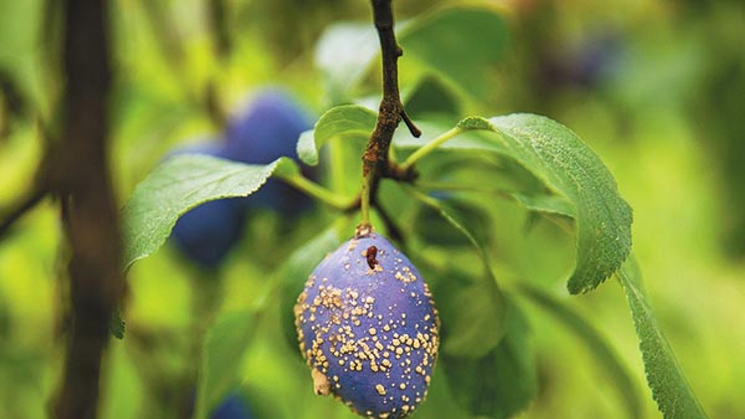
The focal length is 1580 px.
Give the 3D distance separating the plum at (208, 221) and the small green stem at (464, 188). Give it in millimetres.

148 millimetres

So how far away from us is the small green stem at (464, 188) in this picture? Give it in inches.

15.1 inches

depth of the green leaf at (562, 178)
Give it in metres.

0.325 metres

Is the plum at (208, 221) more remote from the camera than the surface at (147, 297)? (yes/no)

No

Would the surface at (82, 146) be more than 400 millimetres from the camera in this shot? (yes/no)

No

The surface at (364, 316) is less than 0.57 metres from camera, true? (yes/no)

Yes

